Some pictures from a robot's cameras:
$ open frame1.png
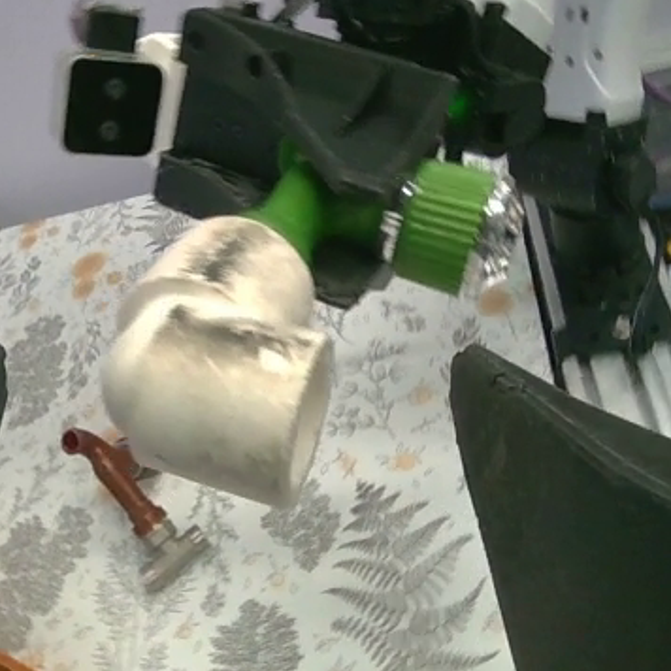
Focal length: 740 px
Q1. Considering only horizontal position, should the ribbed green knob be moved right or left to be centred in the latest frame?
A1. Left.

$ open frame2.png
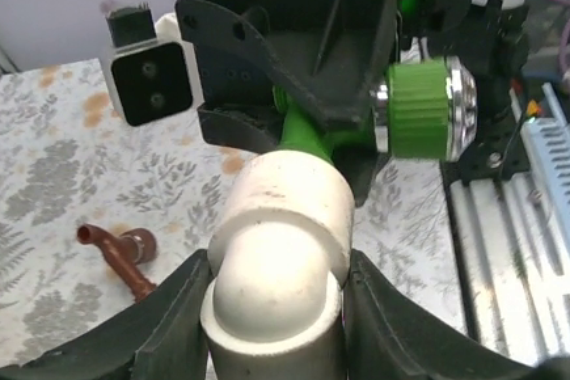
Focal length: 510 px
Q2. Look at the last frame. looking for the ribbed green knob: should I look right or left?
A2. Right.

